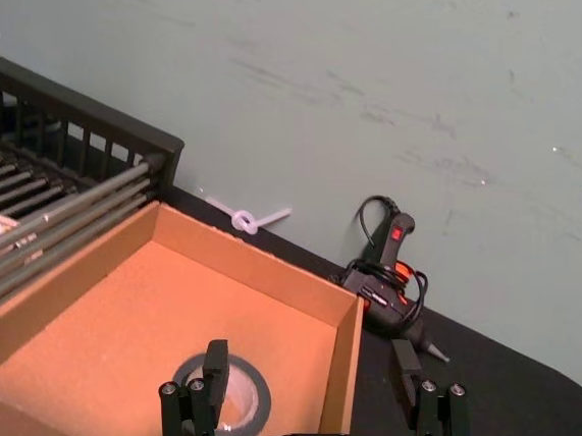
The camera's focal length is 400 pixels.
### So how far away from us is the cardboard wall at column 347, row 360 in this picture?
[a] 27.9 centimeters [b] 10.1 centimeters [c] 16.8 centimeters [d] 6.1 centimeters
a

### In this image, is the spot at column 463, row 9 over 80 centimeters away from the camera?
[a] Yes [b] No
b

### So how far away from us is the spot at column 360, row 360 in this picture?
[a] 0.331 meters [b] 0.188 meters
a

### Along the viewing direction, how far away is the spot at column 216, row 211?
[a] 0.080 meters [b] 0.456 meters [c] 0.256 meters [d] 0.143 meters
b

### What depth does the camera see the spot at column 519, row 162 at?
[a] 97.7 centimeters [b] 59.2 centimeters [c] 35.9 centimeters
c

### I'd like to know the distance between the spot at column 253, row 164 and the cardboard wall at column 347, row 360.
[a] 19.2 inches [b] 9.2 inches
b

